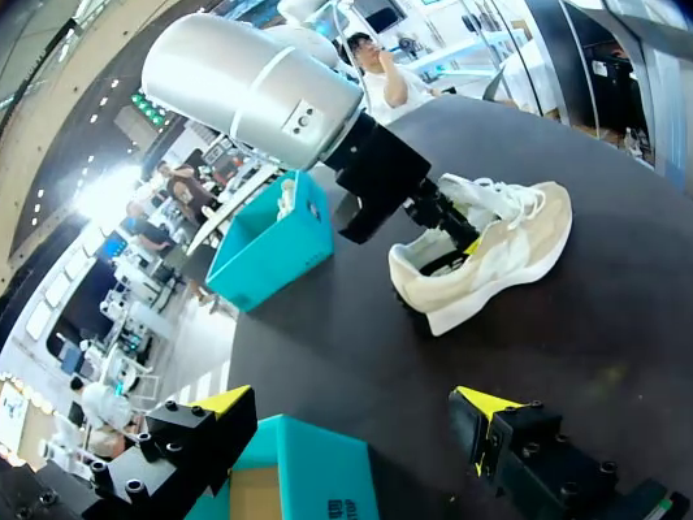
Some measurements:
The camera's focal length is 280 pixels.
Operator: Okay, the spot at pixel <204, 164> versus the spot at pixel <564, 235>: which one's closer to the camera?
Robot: spot at pixel <564, 235>
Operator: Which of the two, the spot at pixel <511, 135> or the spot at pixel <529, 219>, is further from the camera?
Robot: spot at pixel <511, 135>
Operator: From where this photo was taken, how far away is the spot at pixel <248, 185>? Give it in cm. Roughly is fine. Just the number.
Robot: 244
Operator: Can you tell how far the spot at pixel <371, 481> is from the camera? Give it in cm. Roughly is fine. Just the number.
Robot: 24
